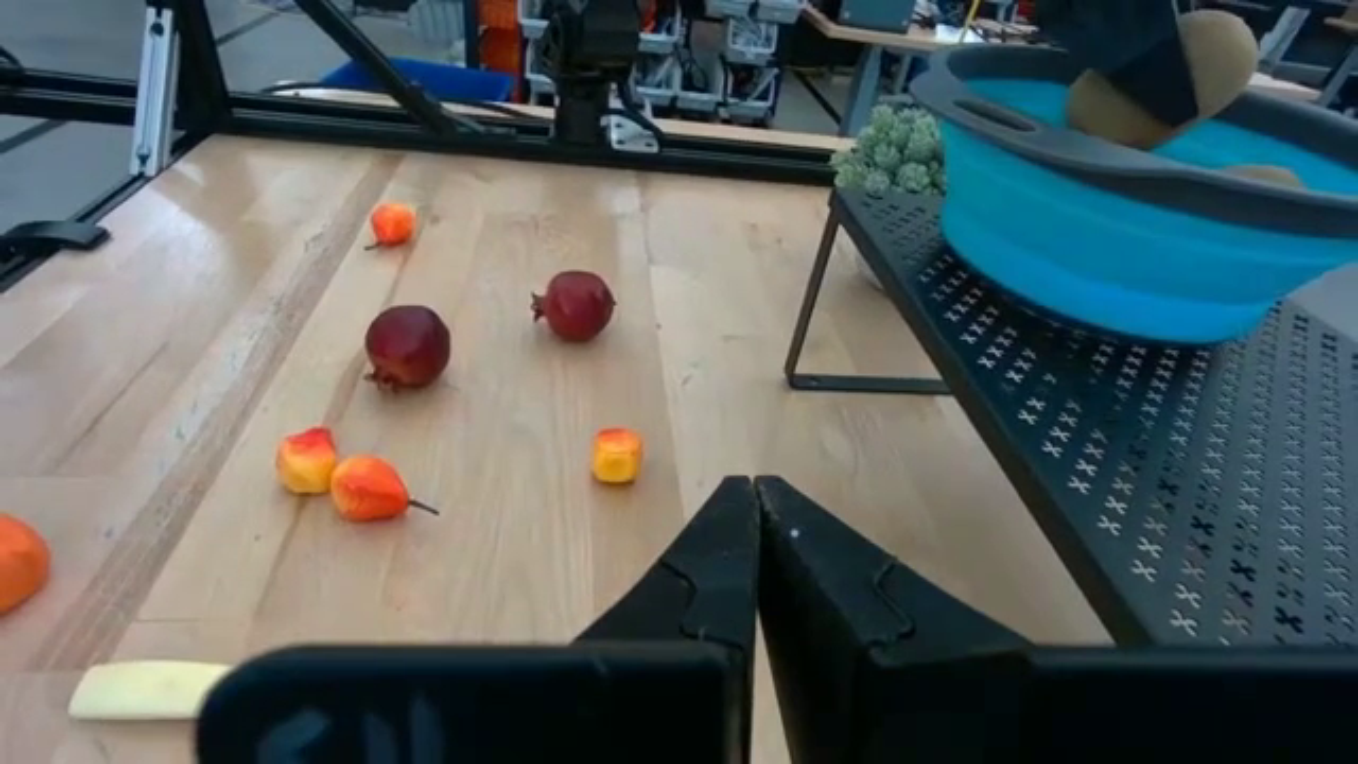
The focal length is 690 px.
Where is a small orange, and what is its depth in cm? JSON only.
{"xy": [26, 554], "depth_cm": 27.6}
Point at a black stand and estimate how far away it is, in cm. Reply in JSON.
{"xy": [832, 383], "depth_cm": 47.2}
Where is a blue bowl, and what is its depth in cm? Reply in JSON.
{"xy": [1157, 247], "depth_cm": 24.0}
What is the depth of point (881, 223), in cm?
35.9
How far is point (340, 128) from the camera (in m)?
0.685
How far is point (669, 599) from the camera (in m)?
0.066
